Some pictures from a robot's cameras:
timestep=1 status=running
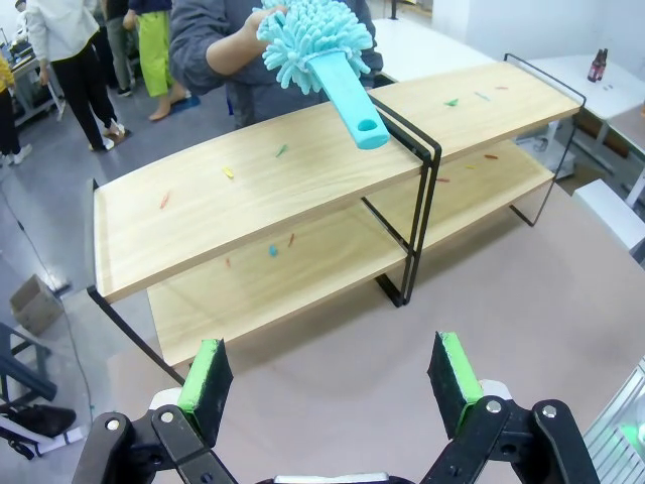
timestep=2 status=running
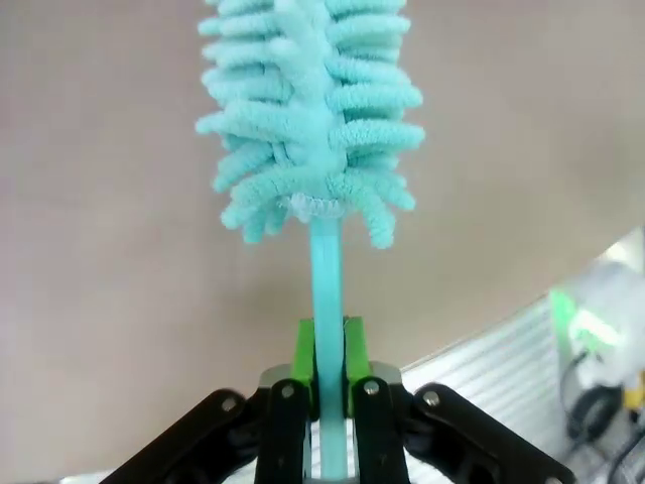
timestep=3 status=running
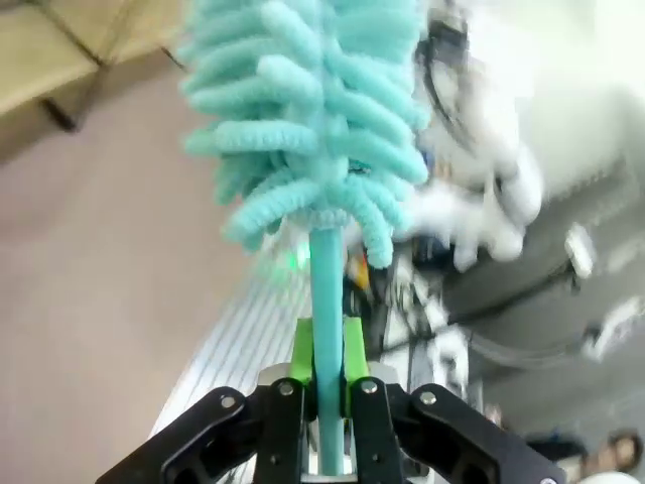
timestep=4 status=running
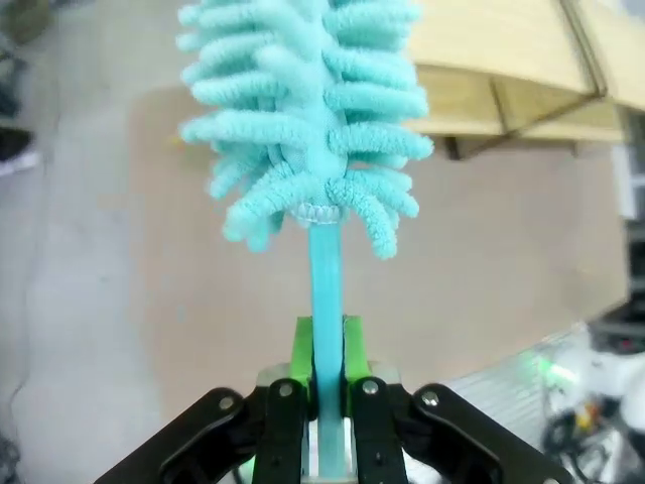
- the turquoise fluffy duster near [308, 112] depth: 9.0 cm.
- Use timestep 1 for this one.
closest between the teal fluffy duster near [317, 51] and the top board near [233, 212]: The teal fluffy duster.
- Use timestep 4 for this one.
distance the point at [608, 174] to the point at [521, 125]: 53.8 cm.
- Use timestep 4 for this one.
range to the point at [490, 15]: 29.7 cm.
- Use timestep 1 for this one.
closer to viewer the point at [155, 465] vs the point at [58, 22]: The point at [155, 465].
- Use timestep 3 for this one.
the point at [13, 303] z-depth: 36.0 cm.
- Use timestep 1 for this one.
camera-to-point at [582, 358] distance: 57.3 cm.
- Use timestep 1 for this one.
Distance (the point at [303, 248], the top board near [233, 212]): 21.1 cm.
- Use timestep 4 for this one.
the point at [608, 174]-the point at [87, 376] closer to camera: The point at [87, 376].
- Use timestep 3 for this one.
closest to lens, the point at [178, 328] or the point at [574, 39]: The point at [178, 328].
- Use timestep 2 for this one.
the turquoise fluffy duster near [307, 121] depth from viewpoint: 9.1 cm.
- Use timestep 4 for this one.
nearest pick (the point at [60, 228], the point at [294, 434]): The point at [294, 434].
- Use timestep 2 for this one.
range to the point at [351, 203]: 10.1 cm.
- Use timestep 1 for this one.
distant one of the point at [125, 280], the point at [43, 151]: The point at [43, 151].
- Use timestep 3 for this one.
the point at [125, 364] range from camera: 45.9 cm.
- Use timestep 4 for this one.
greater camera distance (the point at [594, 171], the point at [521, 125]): The point at [594, 171].
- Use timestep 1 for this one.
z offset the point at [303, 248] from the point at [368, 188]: 17.9 cm.
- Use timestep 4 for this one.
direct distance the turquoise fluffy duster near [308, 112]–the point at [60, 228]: 64.0 cm.
